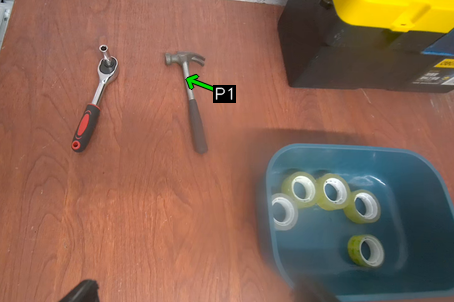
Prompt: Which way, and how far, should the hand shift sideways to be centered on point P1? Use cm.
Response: Centering the tool tip on point P1 calls for a sideways translation of 1.7 cm left.

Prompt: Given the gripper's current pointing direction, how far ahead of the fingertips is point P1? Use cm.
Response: Measured along the approach axis, the fingertips are short of point P1 by 30.0 cm.

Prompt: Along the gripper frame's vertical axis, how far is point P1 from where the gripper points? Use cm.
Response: In the wrist view, the vertical jog that puts the tool tip in line with point P1 is 5.0 cm up.

